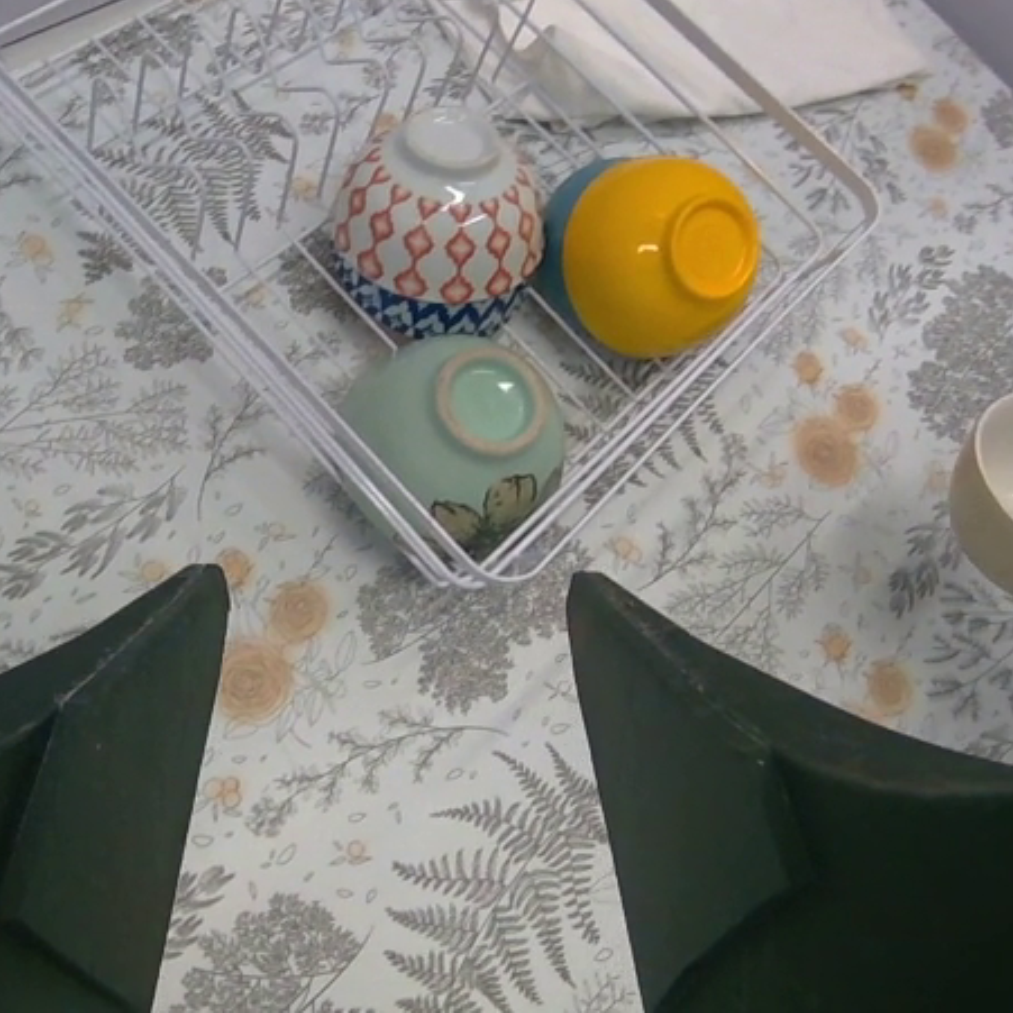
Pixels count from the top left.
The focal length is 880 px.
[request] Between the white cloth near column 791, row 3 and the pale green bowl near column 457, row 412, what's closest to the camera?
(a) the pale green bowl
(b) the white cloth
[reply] a
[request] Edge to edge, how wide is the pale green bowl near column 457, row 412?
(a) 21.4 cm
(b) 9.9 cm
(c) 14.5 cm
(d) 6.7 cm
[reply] b
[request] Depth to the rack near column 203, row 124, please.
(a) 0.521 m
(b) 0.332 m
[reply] a
